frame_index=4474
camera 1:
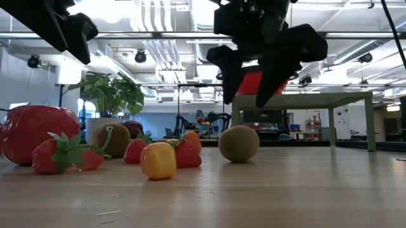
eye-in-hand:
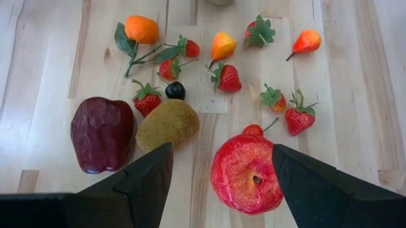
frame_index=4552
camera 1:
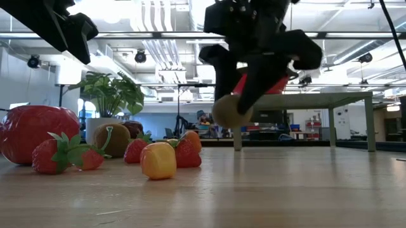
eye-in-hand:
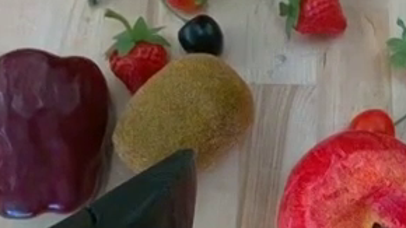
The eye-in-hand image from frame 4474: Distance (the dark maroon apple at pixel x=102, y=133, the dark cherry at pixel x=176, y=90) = 9.6 centimetres
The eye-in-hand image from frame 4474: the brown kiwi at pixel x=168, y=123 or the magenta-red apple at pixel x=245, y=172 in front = the magenta-red apple
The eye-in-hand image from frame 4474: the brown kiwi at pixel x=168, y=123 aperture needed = 6.8 centimetres
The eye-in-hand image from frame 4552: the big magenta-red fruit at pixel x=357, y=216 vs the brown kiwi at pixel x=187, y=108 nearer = the big magenta-red fruit
